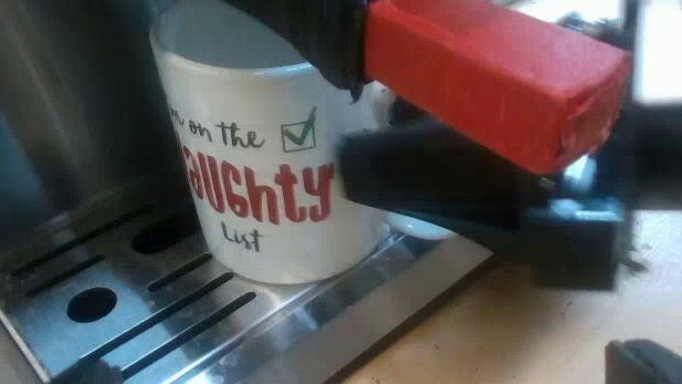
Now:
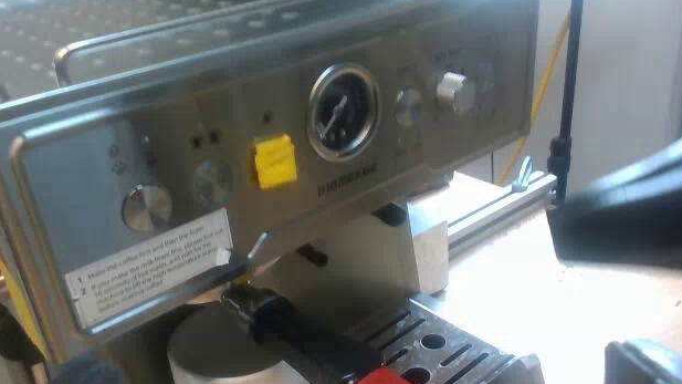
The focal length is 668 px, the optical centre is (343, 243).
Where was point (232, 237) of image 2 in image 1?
out of view
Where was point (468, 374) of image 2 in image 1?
hidden
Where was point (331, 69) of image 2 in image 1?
out of view
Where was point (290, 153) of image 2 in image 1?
out of view
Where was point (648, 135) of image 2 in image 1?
out of view
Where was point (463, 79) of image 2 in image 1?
out of view
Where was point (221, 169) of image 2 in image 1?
out of view
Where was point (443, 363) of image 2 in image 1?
hidden
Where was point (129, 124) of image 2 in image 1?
out of view
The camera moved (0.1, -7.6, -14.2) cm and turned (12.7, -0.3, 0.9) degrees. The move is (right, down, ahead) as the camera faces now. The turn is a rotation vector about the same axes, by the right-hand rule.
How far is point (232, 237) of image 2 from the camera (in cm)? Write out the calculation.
Same point in image 1: out of view, so can't triangulate
Estimated depth: about 29.4 cm
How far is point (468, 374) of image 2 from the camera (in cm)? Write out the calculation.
Same point in image 1: hidden, so can't triangulate
Estimated depth: about 47.7 cm
